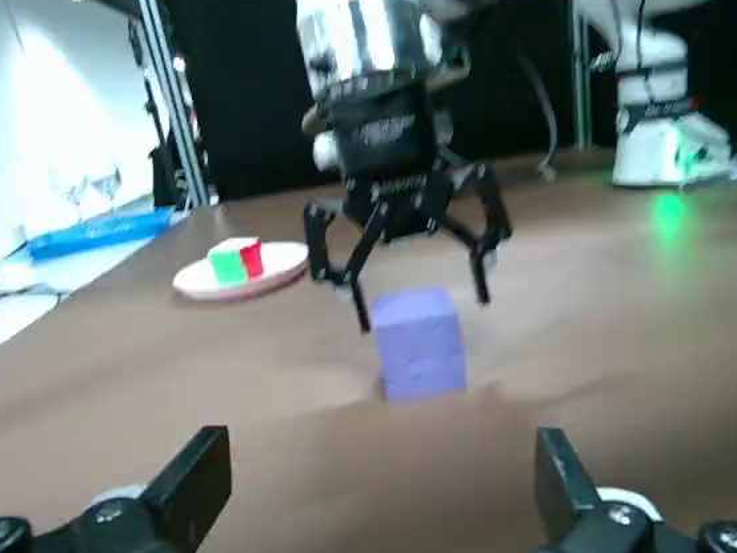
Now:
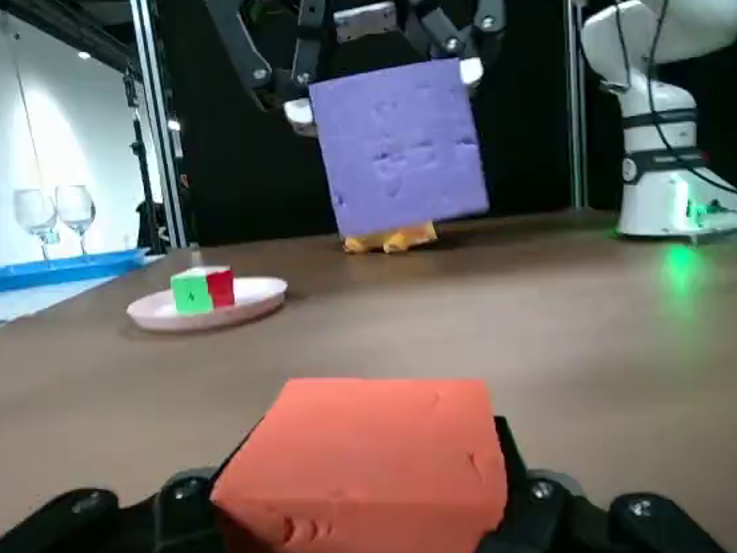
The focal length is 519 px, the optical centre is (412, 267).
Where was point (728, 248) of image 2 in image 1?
[714, 194]
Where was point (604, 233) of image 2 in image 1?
[601, 179]
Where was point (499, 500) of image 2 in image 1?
on the gripper
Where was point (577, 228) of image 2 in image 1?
[577, 172]
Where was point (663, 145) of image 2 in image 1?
[653, 97]
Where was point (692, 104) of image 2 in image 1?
[682, 54]
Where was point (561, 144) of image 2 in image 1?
[565, 81]
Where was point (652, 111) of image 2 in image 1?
[643, 63]
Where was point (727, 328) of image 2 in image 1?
[681, 287]
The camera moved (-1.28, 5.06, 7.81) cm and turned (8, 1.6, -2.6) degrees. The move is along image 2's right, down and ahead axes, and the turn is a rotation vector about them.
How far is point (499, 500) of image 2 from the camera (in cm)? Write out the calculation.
Match in image 1: it moves with the camera, so can't triangulate
Depth by eye ≈ 10.1 cm
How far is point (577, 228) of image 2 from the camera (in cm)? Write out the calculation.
Match in image 1: (577, 172)
Lens distortion: small
Corrected for the turn = (577, 172) rotated by (-8, -1.6, 2.6) degrees = (561, 253)
Disparity in y = 253 − 228 = 25 px
Pixels from centre = 253 − 267 = -14 px
Depth = (focal length × move down − pixels from centre × move ahead) ÷ disparity = (519 × 5.06 − (-14) × 7.81) ÷ 25 = (2626.14 − (-109.34)) ÷ 25 = 2735.48 ÷ 25 = 109.4 cm
